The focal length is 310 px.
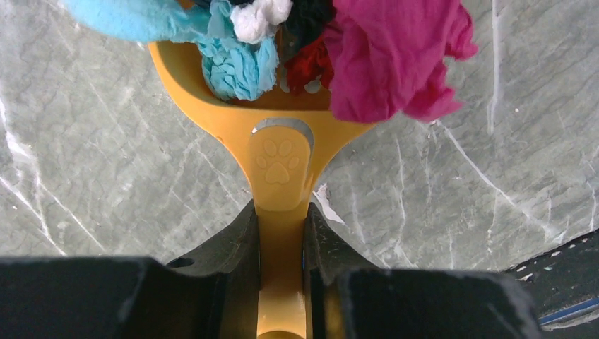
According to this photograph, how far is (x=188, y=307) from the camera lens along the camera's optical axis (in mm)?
52

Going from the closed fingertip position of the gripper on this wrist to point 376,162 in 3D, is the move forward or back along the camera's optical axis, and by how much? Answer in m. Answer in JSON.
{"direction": "forward", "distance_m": 0.022}

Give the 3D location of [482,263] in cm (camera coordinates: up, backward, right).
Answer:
(-6.3, -20.7, 12.6)

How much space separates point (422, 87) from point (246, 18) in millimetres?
55

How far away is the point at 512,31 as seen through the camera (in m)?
0.137

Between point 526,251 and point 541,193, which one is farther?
point 526,251

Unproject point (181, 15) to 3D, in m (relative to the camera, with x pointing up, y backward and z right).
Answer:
(0.046, -0.089, -0.034)

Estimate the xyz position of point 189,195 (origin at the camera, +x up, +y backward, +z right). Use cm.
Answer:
(-1.5, -18.5, -6.6)

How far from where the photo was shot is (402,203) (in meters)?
0.184

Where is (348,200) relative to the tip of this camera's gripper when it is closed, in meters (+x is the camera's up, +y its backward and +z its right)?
(0.000, -0.035, 0.036)

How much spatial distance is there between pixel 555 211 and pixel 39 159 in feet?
1.016

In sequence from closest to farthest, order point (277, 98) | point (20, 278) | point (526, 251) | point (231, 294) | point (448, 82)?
point (20, 278)
point (231, 294)
point (277, 98)
point (448, 82)
point (526, 251)

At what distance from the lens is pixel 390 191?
0.591 ft

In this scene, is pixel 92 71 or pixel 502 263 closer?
pixel 92 71

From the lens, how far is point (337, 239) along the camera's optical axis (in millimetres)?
97

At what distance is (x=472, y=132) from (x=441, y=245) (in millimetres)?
79

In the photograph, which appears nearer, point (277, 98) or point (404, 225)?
point (277, 98)

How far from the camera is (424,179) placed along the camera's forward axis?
0.176 metres

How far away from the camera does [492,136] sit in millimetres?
162

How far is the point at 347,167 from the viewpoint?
173 mm

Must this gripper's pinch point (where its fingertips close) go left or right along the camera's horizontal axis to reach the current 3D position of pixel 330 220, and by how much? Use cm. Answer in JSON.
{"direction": "right", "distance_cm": 2.6}

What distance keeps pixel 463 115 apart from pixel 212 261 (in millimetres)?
143

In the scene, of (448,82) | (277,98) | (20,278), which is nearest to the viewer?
(20,278)

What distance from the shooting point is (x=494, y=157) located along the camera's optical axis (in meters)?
0.168

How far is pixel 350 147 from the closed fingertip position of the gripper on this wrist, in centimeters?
4.9

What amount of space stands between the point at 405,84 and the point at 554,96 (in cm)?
12.5

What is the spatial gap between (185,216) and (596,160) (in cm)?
24.1
